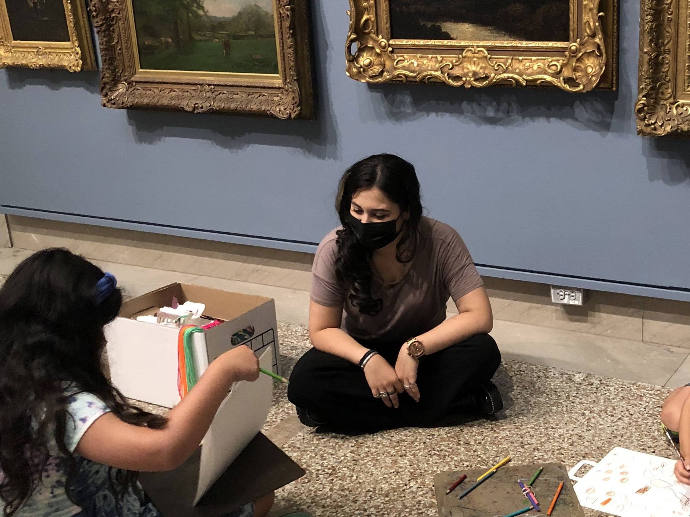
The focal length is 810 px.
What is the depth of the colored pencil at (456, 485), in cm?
201.6
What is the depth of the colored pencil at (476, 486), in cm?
199.9
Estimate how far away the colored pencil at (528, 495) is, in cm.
190.9
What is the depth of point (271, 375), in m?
2.053
